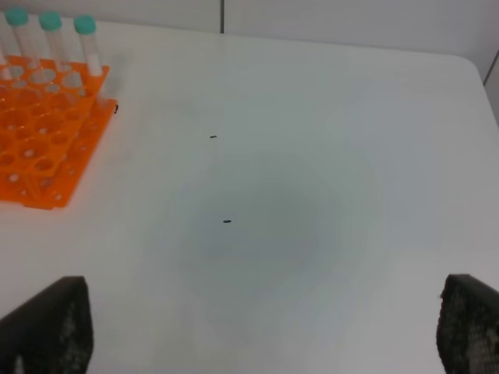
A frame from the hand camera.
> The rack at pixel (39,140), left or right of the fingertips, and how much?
Left 186 mm.
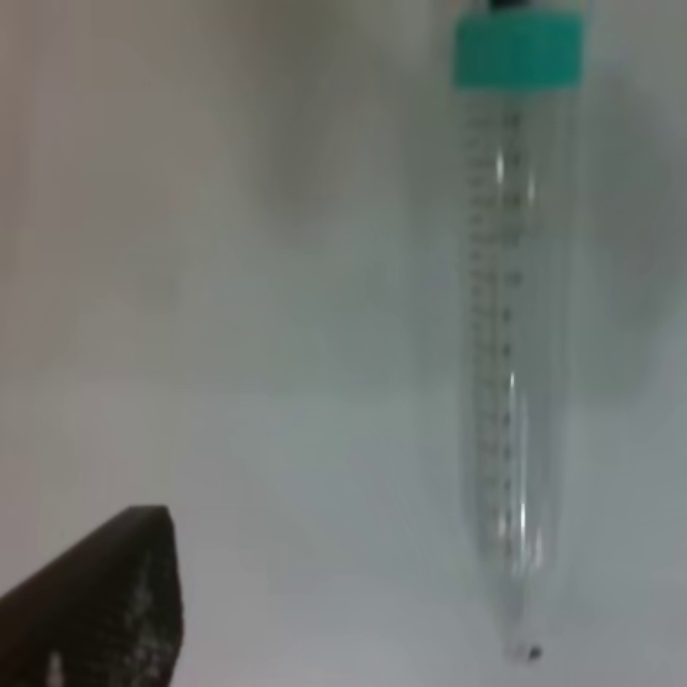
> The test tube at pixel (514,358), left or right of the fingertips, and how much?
Right 11 mm.
